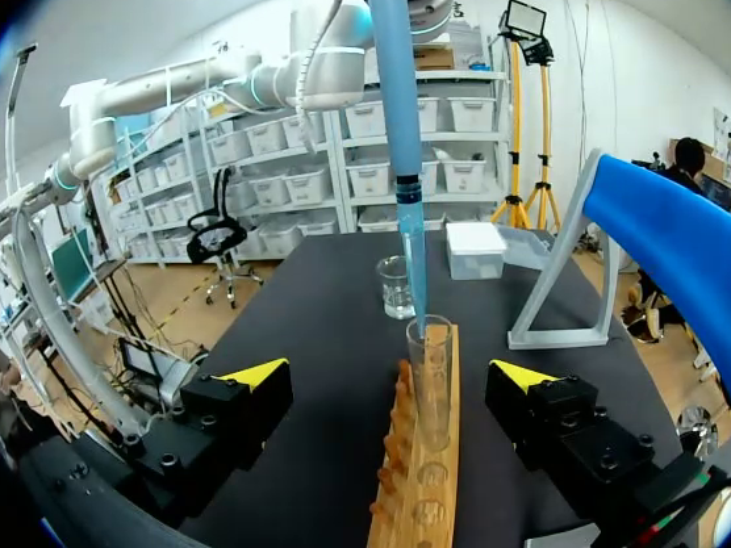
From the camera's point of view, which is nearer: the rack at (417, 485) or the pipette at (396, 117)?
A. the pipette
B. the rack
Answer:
A. the pipette
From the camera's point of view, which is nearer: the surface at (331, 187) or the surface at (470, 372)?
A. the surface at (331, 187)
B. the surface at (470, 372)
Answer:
B. the surface at (470, 372)
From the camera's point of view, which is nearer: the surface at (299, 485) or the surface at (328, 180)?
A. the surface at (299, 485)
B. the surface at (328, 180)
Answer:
A. the surface at (299, 485)
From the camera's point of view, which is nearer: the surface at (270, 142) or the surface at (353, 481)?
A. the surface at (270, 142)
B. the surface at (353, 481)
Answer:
B. the surface at (353, 481)
